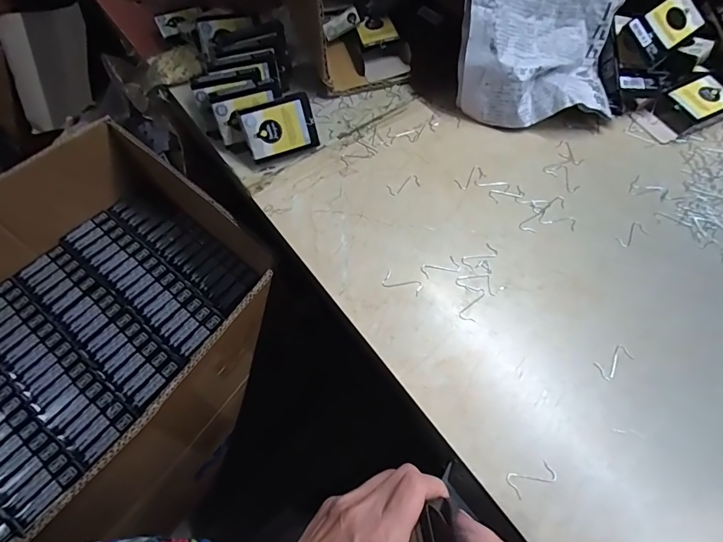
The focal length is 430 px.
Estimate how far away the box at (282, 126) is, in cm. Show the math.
Endpoints: (242, 133), (312, 114)
True size ≈ 7.5 cm
Apparent size = √((312 − 242)² + (133 − 114)²) = 73 px
Distance = focal length × true size ÷ apparent size = 430 × 7.5 ÷ 73 = 44.2 cm
